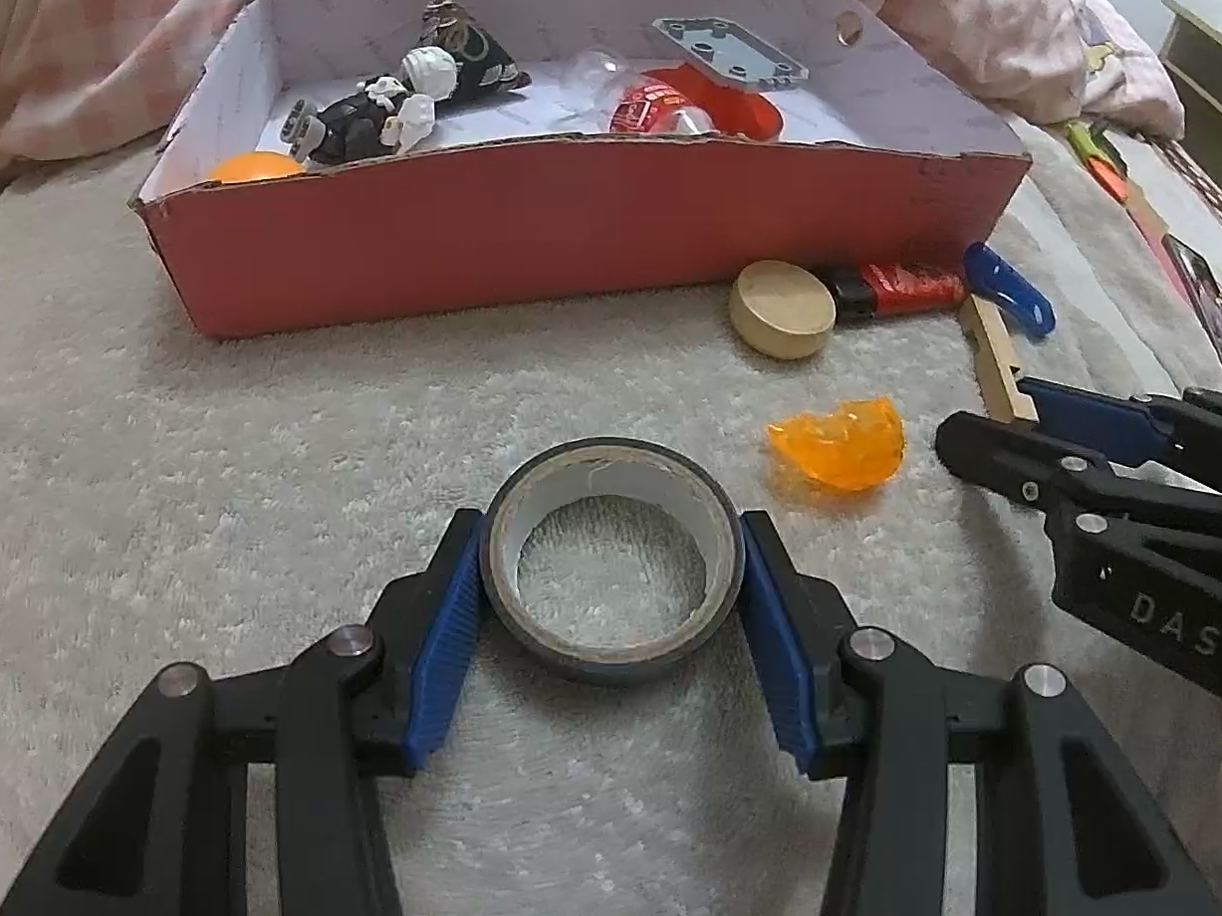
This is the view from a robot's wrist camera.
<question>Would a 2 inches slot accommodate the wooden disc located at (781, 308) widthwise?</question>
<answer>Yes</answer>
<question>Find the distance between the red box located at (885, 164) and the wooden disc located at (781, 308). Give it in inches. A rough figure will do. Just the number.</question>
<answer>2</answer>
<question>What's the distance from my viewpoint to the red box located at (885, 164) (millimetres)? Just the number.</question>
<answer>155</answer>
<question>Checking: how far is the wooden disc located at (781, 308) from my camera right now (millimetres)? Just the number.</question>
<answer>161</answer>
